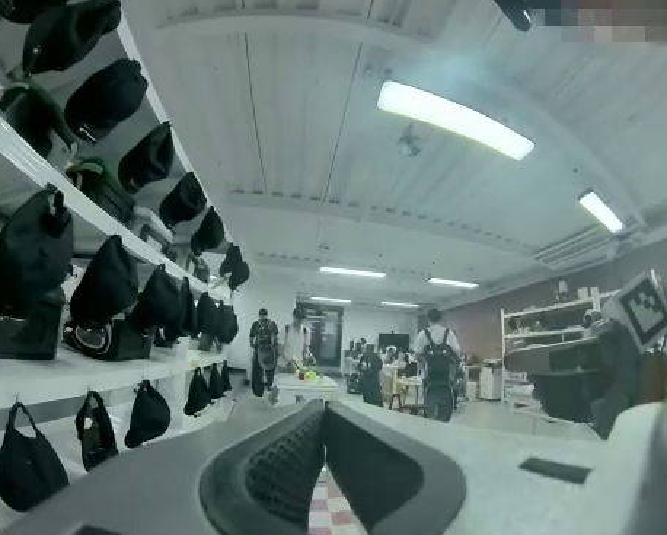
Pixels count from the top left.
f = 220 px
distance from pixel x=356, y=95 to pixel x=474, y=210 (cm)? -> ~202.4 centimeters
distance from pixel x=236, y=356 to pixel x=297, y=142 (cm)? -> ~431.9 centimeters
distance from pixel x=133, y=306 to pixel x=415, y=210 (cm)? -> ~288.7 centimeters
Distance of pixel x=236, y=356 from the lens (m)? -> Around 4.294 meters.
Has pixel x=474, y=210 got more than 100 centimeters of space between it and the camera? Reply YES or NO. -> YES.
